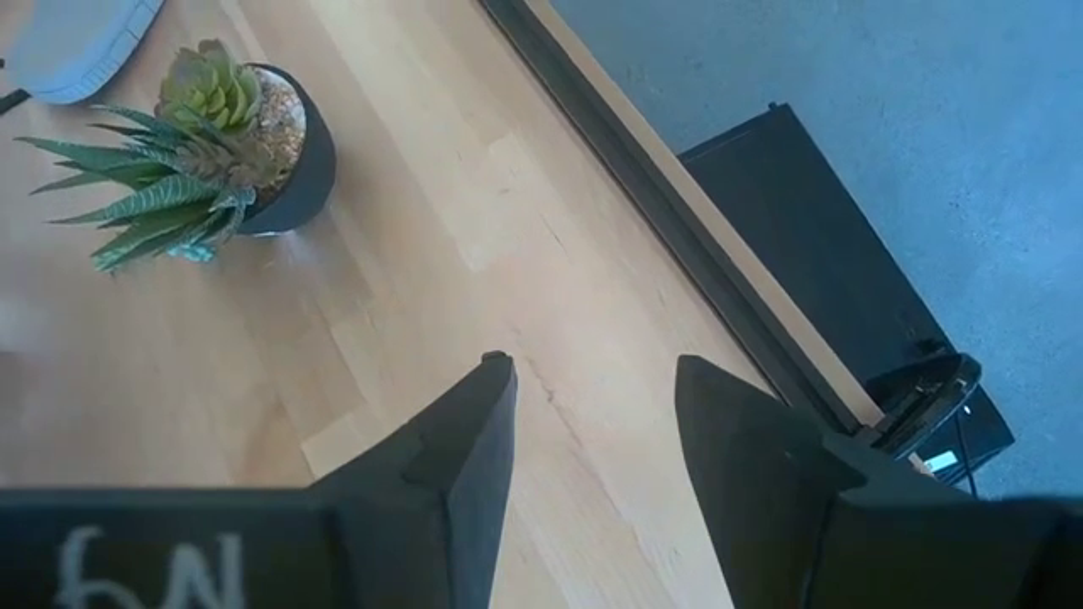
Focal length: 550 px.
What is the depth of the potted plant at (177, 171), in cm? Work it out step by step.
Actual size ≈ 12.9 cm
Edges: (84, 223), (310, 99)
Size in the image = √((310 − 84)² + (223 − 99)²) = 258 px
Distance from the camera = focal length × actual size ÷ size in the image = 550 × 12.9 ÷ 258 = 27.5 cm
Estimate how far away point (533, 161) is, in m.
0.342
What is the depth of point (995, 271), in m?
1.077
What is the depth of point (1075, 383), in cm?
100.9
